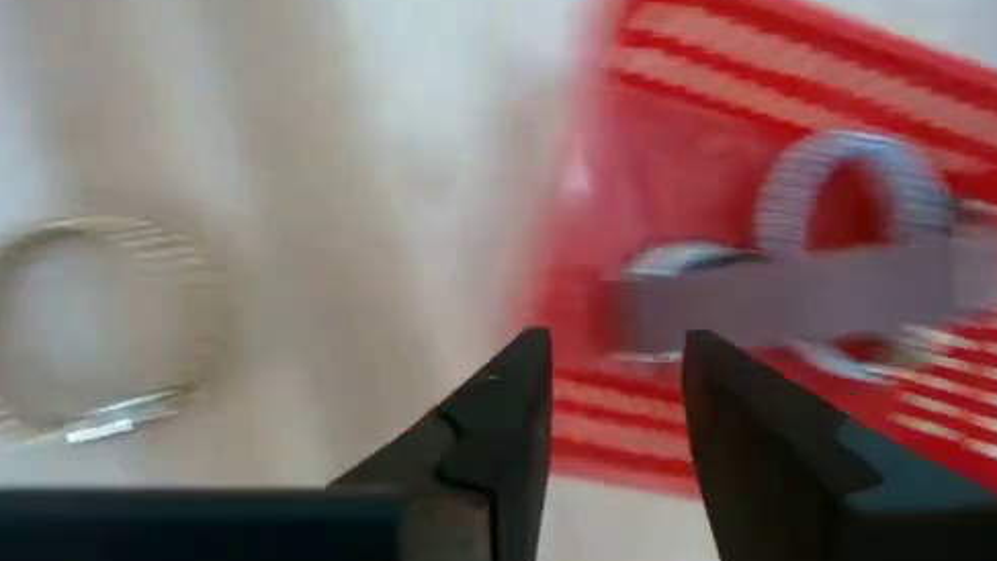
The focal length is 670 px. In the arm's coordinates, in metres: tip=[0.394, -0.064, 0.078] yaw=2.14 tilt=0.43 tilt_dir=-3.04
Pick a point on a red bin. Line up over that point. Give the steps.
Red bin: at (721, 56)
Where the gripper would land: (527, 310)
Error right in the image ≈ 0.047 m
Error up in the image ≈ 0.070 m
Image right, in the arm's axes = (cos(yaw), sin(yaw)) = (cos(2.14), sin(2.14)) = (-0.539, 0.842)
Image up, in the arm's axes = (-sin(yaw), cos(yaw)) = (-0.842, -0.539)
Move = error right · image right + error up · image up = 0.047 · (-0.539, 0.842) + 0.070 · (-0.842, -0.539) = (-0.084, 0.002) m
Target = tip + move = (0.394, -0.064) + (-0.084, 0.002) = (0.310, -0.062) m
Length of the move = √((-0.084)² + 0.002²) = 0.084 m
Lined up to begin with (within 0.02 m)? 0.084 ≥ 0.02, so no
